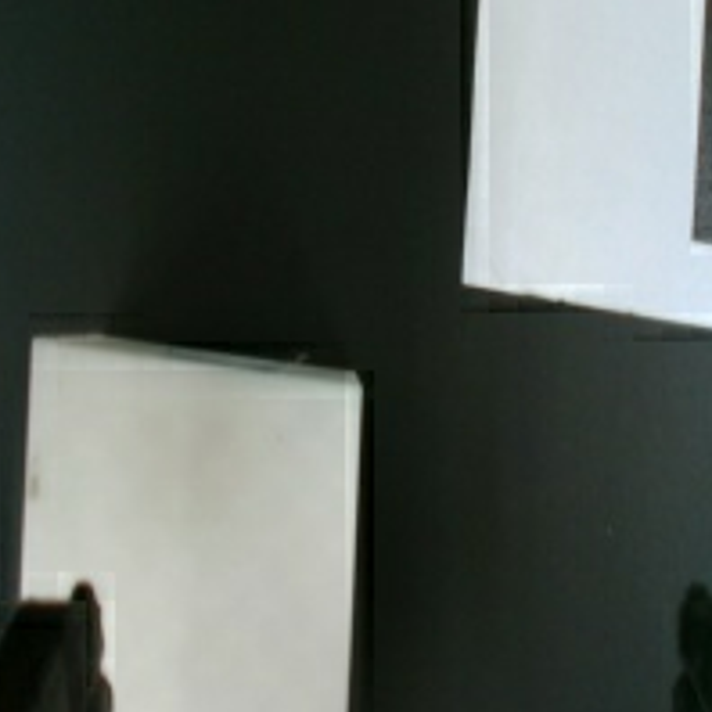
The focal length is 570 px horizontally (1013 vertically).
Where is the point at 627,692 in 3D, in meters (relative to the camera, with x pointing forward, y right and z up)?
(0.134, 0.063, -0.044)

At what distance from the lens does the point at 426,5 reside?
13.1 cm

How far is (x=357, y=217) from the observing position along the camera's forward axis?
0.131 metres

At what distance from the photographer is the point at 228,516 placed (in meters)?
0.100

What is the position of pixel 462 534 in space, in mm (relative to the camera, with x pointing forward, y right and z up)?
(133, 25, -23)

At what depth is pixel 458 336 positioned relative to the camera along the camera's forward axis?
132mm

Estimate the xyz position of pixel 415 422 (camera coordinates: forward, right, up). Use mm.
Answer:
(132, 14, -9)

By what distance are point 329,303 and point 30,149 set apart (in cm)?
7.1

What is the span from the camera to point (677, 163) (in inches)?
5.22

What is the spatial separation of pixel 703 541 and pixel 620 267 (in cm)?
4.1

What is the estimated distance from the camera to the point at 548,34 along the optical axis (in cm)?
13.2

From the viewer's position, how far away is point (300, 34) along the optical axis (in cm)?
13.1

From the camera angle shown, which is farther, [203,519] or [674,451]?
[674,451]

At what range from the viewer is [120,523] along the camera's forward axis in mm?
100

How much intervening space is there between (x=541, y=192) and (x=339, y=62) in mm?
50

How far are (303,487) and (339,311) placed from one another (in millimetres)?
37

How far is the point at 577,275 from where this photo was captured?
0.132 metres

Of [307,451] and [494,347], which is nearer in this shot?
[307,451]

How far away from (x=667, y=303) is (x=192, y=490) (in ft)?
0.355

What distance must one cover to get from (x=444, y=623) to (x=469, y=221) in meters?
0.053

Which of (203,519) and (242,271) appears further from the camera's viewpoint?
(242,271)
